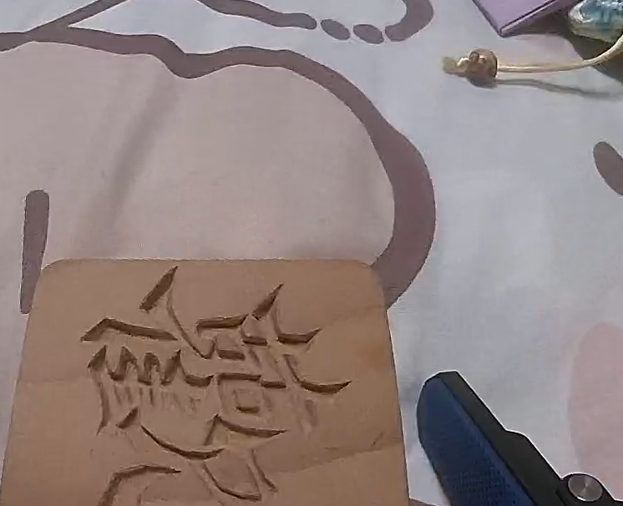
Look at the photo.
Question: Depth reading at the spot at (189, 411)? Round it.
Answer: 9 cm

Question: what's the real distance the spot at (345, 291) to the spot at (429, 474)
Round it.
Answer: 4 cm

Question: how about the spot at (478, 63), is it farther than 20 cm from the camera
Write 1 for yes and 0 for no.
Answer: 0

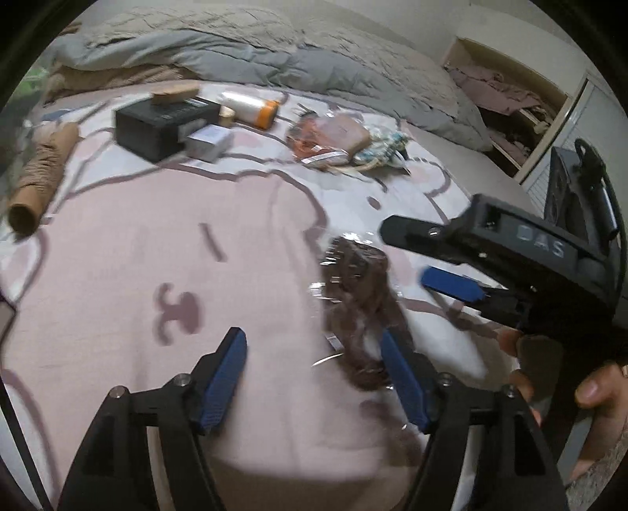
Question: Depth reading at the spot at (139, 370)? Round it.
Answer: 9 cm

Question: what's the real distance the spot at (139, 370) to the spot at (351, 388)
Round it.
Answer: 12 cm

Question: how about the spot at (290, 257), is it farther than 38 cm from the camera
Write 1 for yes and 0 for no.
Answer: 0

